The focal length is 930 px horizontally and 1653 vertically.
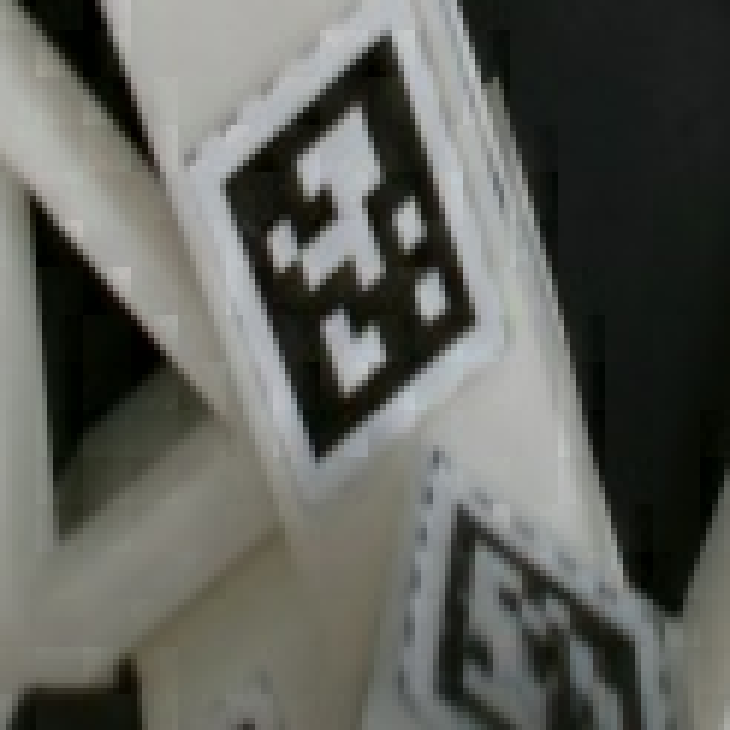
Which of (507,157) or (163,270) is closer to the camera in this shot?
(163,270)

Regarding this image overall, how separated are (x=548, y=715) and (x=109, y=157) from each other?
63mm

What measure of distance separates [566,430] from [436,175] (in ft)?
0.073

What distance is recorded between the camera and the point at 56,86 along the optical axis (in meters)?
0.112

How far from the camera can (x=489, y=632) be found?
0.274 ft

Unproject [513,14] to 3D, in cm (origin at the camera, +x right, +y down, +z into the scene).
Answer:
(3.0, -4.0, 18.8)

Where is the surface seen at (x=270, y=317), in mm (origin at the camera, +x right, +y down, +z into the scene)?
(-10, -3, 101)

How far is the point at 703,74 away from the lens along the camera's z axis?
0.619ft

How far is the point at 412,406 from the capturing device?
0.101m

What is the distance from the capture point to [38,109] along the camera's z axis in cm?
10.9

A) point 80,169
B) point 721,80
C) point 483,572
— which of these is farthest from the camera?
point 721,80

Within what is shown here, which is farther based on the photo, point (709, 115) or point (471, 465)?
point (709, 115)

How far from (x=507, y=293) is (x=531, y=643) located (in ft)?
0.075

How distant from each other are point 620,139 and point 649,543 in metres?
0.054

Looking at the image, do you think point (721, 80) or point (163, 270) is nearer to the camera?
point (163, 270)

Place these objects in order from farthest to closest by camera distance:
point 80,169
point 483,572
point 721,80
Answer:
1. point 721,80
2. point 80,169
3. point 483,572

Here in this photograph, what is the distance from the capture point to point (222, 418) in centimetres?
11.4

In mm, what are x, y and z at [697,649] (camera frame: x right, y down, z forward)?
(73, 35, 202)

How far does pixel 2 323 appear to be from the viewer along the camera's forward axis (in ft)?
0.376

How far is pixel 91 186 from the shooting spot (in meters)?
0.110

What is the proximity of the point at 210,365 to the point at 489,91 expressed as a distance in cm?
9.5

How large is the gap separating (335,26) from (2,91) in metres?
0.039

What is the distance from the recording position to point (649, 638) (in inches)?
3.64
